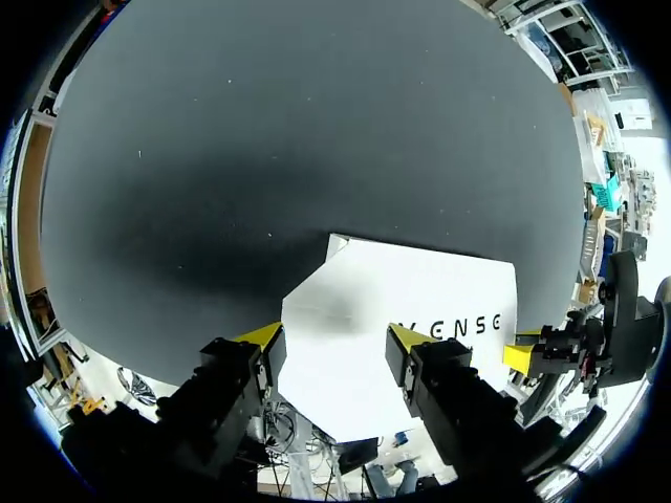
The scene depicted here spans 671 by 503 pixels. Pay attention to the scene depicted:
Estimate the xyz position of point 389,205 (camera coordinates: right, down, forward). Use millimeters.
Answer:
(45, -35, 187)

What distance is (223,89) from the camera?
14.3 cm

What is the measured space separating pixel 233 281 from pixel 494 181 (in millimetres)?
298

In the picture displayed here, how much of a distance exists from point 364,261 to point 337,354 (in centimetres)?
6.5

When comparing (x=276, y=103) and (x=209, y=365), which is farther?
(x=276, y=103)

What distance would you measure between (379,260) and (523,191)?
26.3cm

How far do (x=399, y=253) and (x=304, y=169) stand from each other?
3.87 inches

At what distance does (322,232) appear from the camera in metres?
0.179

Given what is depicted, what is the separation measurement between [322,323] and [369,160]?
0.442 ft

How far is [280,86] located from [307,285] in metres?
0.169

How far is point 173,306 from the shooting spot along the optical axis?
160 millimetres

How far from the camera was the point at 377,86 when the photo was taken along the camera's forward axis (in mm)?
169

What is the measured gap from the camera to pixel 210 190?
156 millimetres

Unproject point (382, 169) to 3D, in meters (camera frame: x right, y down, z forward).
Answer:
(0.039, -0.067, 0.181)

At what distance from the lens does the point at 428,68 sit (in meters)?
0.175

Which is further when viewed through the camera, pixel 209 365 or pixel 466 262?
pixel 466 262

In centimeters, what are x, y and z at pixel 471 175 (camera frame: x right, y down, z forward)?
(14.6, -7.7, 20.1)

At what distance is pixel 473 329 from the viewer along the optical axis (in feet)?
0.536

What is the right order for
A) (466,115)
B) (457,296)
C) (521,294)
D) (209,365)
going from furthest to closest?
(521,294)
(466,115)
(457,296)
(209,365)

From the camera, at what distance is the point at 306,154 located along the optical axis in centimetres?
16.8

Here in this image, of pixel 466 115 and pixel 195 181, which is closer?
pixel 195 181

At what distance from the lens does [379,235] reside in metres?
0.188

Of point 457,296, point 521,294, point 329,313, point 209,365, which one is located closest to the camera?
point 209,365
